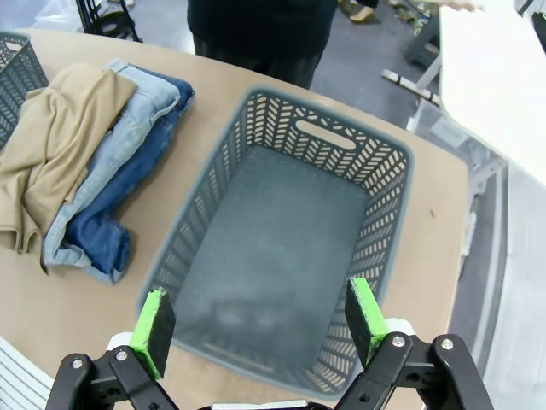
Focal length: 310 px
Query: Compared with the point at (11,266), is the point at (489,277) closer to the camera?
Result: No.
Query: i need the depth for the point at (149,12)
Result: Approximately 1.76 m.
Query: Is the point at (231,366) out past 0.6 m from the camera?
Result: No.
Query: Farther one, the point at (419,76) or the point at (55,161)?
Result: The point at (419,76).
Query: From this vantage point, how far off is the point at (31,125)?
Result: Approximately 0.30 m.
